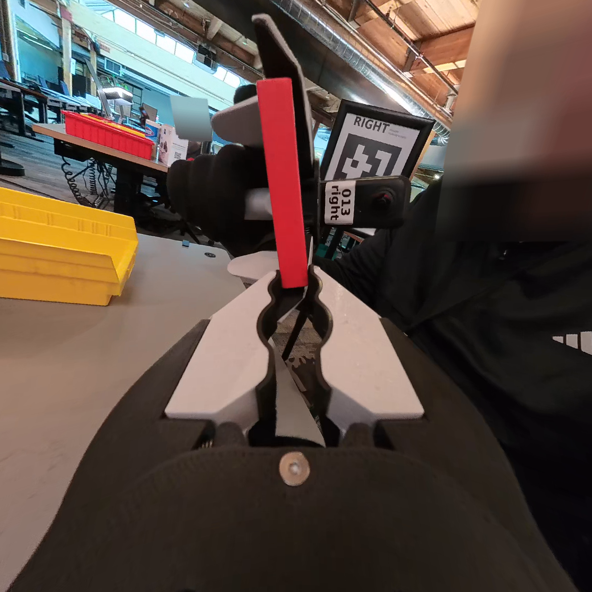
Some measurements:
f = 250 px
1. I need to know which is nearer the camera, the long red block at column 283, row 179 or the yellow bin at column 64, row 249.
the long red block
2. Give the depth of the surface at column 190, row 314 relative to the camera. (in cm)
48.2 cm
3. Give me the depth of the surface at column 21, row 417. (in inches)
9.8 in
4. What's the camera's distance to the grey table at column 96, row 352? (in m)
0.340 m
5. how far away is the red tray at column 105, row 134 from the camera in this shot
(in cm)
140.4 cm
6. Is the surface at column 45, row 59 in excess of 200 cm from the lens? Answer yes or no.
yes
